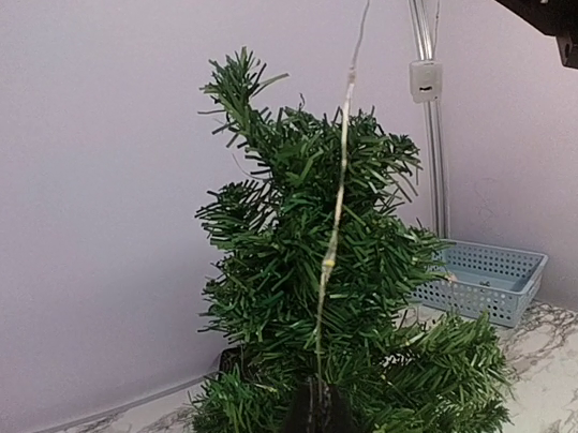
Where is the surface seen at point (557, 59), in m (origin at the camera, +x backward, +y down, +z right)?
(-0.548, -0.323, 0.544)

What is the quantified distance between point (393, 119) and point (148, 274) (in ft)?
2.055

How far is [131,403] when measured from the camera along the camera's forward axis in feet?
1.845

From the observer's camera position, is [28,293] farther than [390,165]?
Yes

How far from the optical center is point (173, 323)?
613mm

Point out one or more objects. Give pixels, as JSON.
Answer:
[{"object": "thin light wire", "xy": [343, 155]}]

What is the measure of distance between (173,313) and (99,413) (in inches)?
9.56

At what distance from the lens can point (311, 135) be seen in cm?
17.3

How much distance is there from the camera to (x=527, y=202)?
699mm

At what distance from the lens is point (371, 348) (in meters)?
0.199

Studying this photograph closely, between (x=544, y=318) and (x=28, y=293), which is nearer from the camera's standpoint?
(x=28, y=293)

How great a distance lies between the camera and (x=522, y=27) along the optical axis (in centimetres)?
59.0

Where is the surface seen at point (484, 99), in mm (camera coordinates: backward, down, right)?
(-733, -277, 456)

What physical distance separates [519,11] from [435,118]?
0.763 metres

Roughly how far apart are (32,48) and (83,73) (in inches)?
3.95

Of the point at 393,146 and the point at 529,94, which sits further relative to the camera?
the point at 529,94

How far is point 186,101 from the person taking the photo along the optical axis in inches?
22.66

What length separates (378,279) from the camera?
188mm
